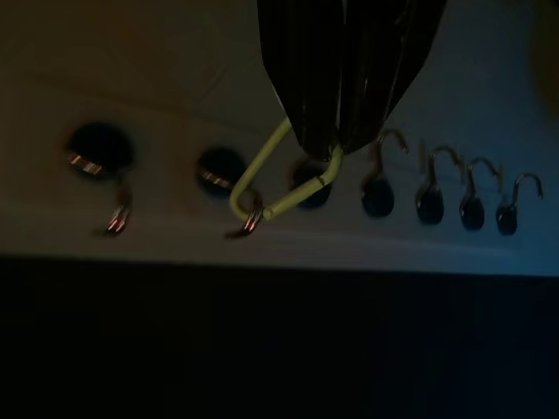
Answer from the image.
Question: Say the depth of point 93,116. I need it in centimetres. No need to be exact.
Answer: Roughly 13 cm.

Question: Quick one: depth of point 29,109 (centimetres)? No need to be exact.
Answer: Roughly 12 cm.

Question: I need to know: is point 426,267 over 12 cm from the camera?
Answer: Yes.

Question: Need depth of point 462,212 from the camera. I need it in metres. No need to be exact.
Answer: Roughly 0.22 m.

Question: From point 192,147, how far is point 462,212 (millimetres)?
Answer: Roughly 156 mm.

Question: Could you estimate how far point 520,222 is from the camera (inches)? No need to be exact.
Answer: Roughly 10 in.

